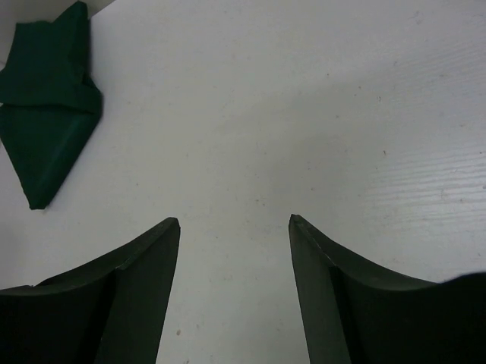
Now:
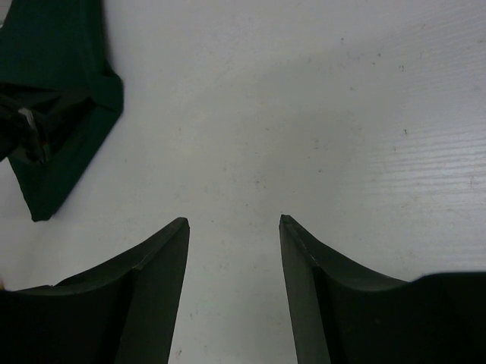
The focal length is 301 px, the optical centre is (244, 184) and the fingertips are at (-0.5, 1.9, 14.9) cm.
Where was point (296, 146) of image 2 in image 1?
[291, 167]
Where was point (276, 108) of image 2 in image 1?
[272, 134]
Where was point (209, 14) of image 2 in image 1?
[211, 54]
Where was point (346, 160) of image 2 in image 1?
[335, 178]
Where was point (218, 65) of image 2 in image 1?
[220, 98]
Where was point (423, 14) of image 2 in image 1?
[394, 54]
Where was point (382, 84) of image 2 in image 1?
[363, 112]
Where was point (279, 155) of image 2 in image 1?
[276, 176]
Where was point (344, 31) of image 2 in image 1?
[329, 68]
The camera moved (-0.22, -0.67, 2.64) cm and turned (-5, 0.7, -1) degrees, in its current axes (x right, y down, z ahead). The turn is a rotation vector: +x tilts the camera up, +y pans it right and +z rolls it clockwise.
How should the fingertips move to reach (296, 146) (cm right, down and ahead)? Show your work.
Same point in image 1: (291, 167)
Lens distortion: small
With the camera's turn undone = (291, 167) rotated by (5, -0.7, 1) degrees = (288, 141)
Disparity in x = 288 − 296 = -8 px, too small to triangulate
Depth ≈ 22.3 cm
Right of the camera = (x − centre x) × depth / focal length = (296 − 244) × 22.3 / 301 = 3.9 cm
Down from the camera = (y − centre y) × depth / focal length = (146 − 184) × 22.3 / 301 = -2.8 cm
Offset = (right, down, depth) − fingertips = (3.9, -2.8, 22.3) − (-0.5, 1.9, 14.9) = (4.4, -4.7, 7.4) cm
If I closed now, would that point be between the fingertips? no
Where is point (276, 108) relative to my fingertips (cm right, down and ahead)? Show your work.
Same point in image 1: (272, 134)
Lens distortion: small
With the camera's turn undone = (272, 134) rotated by (5, -0.7, 1) degrees = (270, 107)
Disparity in x = 270 − 276 = -6 px, too small to triangulate
Depth ≈ 23.6 cm
Right of the camera = (x − centre x) × depth / focal length = (276 − 244) × 23.6 / 301 = 2.5 cm
Down from the camera = (y − centre y) × depth / focal length = (108 − 184) × 23.6 / 301 = -6.0 cm
Offset = (right, down, depth) − fingertips = (2.5, -6.0, 23.6) − (-0.5, 1.9, 14.9) = (3.0, -7.9, 8.7) cm
If I closed now, would that point be between the fingertips? no
